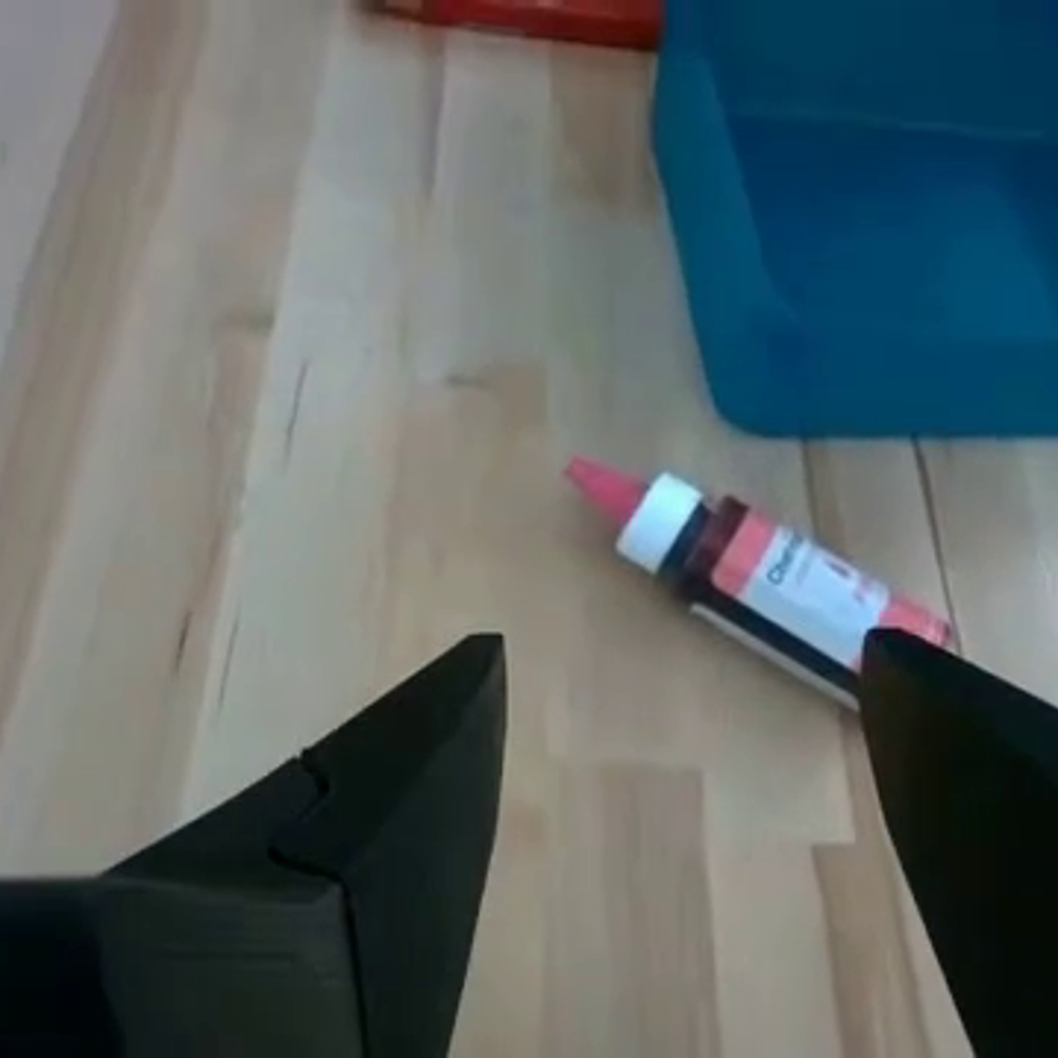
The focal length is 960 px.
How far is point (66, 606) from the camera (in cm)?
24.7
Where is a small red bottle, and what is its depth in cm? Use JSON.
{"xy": [768, 586], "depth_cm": 26.0}
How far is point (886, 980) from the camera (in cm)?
24.6
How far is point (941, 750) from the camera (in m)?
0.086
